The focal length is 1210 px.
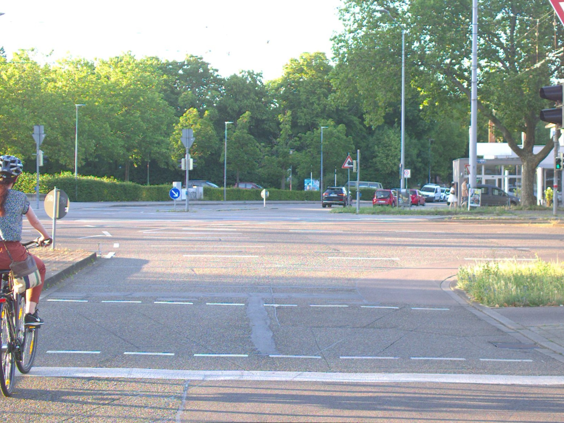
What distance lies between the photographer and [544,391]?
384 inches

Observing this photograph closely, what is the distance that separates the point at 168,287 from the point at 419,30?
4907 centimetres

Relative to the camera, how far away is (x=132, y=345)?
11.9 metres

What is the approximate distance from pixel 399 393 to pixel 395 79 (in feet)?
186

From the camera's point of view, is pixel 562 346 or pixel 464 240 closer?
pixel 562 346

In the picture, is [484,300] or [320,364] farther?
[484,300]

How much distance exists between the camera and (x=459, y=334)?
13700 millimetres

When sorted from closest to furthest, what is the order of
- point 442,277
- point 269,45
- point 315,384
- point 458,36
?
point 315,384 → point 442,277 → point 269,45 → point 458,36

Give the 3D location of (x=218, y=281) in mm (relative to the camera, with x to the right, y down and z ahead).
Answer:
(-1012, 1113, 19339)

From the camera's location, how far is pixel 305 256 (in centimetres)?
2544

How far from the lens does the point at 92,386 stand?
374 inches

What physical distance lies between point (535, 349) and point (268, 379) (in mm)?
3990

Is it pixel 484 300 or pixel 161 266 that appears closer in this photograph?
pixel 484 300

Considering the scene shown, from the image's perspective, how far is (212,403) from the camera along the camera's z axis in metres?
8.98

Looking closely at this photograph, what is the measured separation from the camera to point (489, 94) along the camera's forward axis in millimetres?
74637

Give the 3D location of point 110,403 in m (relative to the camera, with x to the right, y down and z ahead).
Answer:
(-1.25, 1.39, 8.81)

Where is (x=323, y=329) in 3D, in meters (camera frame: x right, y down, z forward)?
(0.47, 1.34, 13.74)

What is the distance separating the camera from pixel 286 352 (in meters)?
11.9

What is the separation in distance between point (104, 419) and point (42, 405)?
62cm

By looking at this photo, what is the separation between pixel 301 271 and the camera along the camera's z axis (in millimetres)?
22045

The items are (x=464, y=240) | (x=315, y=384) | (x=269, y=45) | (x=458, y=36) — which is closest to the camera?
(x=315, y=384)

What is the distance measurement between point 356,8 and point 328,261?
45881mm

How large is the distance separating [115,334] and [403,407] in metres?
4.69
